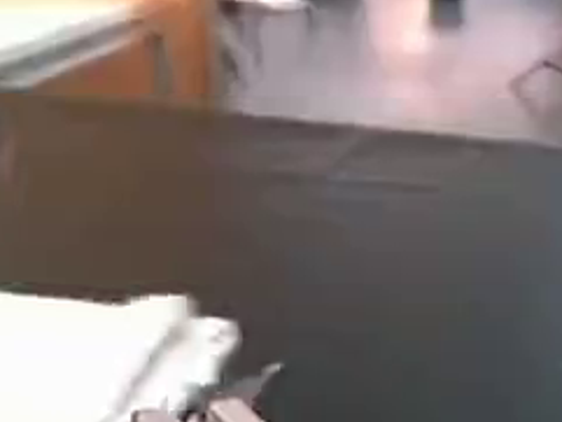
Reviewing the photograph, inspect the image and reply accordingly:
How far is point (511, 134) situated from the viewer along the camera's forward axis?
9.280 ft

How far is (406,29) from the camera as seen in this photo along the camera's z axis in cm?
438.6

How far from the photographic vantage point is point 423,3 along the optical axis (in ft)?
16.48

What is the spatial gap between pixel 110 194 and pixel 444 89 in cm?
299.4

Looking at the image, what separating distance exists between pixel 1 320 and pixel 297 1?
196.50 inches

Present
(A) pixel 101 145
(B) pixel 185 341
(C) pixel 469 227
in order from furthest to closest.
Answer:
(A) pixel 101 145 → (C) pixel 469 227 → (B) pixel 185 341

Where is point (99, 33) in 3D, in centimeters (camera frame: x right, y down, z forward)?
(-24.8, -24.7, 110.2)

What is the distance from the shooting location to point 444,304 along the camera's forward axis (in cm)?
39.2

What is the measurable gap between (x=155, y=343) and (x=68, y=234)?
162 mm

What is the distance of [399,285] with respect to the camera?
412 millimetres

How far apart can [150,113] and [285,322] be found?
0.35 m

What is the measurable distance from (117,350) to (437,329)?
0.497 ft

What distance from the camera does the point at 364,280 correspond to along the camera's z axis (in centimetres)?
42.0

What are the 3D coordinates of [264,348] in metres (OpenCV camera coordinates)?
(-0.006, 0.066, 0.373)

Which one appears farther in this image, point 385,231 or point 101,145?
point 101,145

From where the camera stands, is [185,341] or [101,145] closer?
[185,341]

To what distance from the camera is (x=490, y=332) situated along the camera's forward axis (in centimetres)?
36.7

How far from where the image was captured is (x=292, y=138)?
2.027 ft

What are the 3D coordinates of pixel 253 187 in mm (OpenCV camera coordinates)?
(-17, -16, 539)

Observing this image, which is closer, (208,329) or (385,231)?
(208,329)

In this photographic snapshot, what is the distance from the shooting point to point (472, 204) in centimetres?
49.2

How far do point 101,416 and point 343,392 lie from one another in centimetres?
10.0

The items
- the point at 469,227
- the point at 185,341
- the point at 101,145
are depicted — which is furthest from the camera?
the point at 101,145
